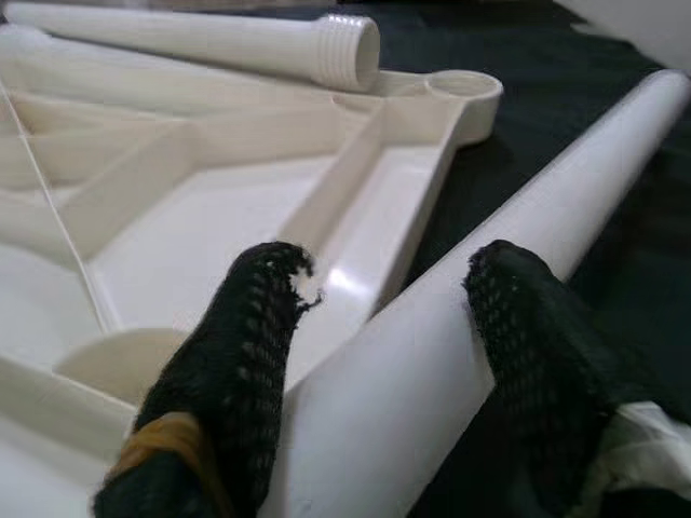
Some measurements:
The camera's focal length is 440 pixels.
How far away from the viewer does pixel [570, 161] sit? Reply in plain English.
0.191 m, roughly.

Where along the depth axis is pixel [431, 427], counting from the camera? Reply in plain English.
The depth is 0.088 m.

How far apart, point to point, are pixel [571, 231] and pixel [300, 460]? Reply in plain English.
Around 0.124 m, point to point.

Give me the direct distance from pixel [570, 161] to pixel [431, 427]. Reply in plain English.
Straight line: 0.151 m.

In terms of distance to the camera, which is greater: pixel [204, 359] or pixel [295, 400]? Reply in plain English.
Pixel [295, 400], I'd say.

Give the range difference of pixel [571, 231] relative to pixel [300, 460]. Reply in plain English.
0.078 m farther.

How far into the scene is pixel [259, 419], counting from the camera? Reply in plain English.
Estimated at 0.064 m.

